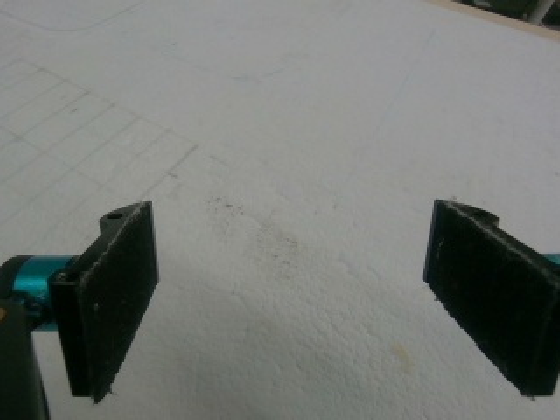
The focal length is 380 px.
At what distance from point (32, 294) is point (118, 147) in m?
0.132

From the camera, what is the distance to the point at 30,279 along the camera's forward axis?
7.0cm

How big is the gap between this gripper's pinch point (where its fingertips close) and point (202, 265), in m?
0.054

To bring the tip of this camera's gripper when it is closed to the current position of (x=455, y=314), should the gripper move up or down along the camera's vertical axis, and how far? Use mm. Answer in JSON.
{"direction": "down", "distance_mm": 18}

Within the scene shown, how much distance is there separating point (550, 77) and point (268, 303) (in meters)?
0.265

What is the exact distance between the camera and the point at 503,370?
77 millimetres

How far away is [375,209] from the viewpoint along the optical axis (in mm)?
183

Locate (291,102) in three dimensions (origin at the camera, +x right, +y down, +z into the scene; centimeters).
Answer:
(0.6, -6.4, 22.7)

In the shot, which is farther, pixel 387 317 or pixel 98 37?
pixel 98 37

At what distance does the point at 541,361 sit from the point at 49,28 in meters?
0.309

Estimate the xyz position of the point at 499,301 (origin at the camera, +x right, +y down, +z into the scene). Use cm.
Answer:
(4.3, 1.8, 7.8)

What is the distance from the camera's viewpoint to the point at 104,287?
0.070m

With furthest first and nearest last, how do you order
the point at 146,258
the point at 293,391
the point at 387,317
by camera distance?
the point at 387,317
the point at 293,391
the point at 146,258

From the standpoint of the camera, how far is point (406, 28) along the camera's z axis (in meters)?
0.300

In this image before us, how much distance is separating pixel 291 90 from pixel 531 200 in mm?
141

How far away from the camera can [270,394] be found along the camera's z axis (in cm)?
12.7

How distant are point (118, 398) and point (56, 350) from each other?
0.084ft

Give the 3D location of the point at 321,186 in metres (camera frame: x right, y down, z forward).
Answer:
(0.020, -0.012, 0.188)

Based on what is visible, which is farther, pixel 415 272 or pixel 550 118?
pixel 550 118

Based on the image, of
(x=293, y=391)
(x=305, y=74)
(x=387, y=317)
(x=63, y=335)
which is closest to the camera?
(x=63, y=335)

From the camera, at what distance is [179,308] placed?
0.141 m

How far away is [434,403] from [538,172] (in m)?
0.146

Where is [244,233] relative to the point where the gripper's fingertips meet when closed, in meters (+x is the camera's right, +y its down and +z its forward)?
(-0.016, 0.004, 0.052)

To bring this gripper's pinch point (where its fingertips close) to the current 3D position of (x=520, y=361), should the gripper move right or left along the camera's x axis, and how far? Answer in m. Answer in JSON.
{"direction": "right", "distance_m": 0.044}

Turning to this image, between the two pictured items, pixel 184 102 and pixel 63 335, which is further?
pixel 184 102

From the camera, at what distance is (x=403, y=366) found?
0.139 meters

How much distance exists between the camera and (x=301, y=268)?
0.158 metres
